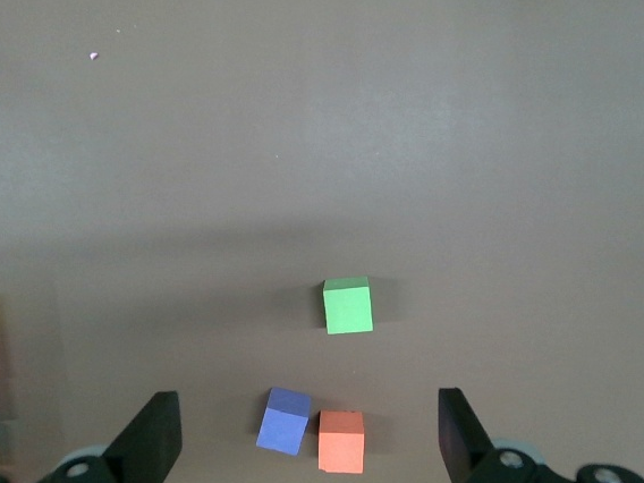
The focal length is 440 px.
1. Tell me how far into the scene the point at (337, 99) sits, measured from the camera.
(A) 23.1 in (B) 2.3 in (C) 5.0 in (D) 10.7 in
A
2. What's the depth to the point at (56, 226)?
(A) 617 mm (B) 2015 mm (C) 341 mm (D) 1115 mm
A
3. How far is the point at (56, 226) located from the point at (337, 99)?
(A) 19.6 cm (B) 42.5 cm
B
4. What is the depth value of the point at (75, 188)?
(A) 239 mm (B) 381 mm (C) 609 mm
C
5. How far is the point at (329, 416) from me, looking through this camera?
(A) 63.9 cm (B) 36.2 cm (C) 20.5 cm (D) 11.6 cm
A
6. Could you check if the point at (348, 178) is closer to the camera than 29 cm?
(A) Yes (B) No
B
